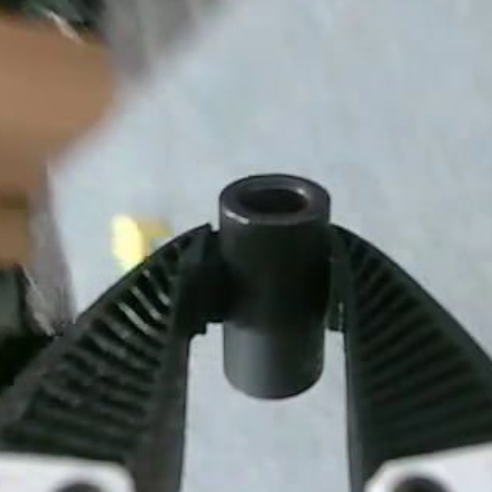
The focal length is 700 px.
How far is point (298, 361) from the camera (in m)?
0.131
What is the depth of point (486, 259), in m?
0.325
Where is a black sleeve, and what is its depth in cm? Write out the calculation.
Location: (273, 324)
Endpoints: (274, 175), (274, 398)
Size in pixels = 398 - 175 = 223 px
Actual size ≈ 4.3 cm
Distance = focal length · actual size / size in pixels = 700 · 4.3 / 223 = 13.5 cm
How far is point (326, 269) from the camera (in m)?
0.127
